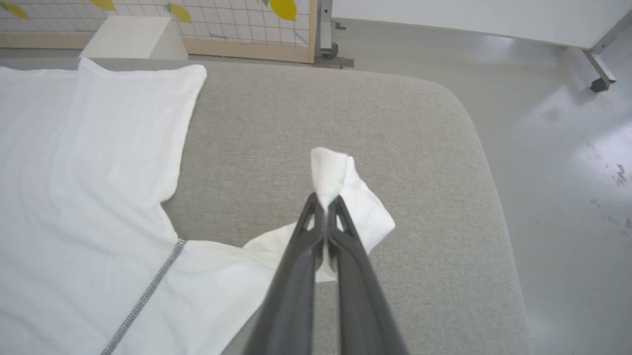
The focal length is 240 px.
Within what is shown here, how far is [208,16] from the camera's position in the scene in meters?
0.776

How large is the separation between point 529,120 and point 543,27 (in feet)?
1.362

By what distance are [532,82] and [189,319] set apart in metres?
1.347

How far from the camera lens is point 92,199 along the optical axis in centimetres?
25.8

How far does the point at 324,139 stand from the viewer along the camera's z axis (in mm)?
318

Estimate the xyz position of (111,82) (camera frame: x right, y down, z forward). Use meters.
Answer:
(-0.302, -0.140, 0.348)

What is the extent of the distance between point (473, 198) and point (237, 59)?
0.912 metres

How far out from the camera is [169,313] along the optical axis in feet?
0.722

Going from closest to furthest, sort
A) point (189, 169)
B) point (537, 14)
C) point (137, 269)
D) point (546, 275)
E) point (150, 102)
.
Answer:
point (137, 269) < point (189, 169) < point (150, 102) < point (546, 275) < point (537, 14)

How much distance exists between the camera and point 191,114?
1.066ft

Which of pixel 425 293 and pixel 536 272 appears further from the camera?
pixel 536 272

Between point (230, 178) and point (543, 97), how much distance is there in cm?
123.2

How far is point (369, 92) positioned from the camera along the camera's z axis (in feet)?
1.234

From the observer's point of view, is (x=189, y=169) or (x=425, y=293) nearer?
(x=425, y=293)

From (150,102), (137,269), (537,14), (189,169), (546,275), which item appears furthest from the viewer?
(537,14)

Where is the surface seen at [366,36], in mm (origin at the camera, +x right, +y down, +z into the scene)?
(208, -584, 1002)

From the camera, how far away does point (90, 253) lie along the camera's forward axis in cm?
23.5

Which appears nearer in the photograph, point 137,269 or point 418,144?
point 137,269

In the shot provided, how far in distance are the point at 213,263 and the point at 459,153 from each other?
34.2 centimetres

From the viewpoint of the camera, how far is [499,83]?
3.093 ft

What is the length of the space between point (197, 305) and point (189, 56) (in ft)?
3.185

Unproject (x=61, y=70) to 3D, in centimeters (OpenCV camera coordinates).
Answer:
(-39.7, -16.5, 35.6)

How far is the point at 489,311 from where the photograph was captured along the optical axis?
0.784 ft
